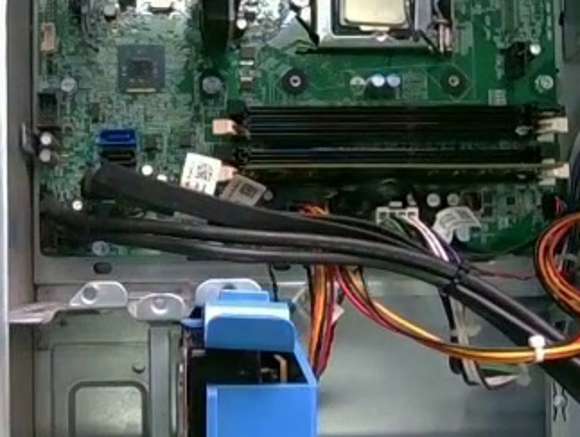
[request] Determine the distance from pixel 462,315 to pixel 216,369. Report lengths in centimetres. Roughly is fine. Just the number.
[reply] 18
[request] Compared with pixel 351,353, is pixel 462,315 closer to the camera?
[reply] Yes
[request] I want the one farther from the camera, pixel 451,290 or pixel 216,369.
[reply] pixel 451,290
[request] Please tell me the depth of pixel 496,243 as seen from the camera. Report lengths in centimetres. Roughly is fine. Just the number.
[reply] 35
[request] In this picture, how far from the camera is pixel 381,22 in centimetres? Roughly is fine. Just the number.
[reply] 34
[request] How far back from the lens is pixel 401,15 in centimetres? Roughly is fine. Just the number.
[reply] 34
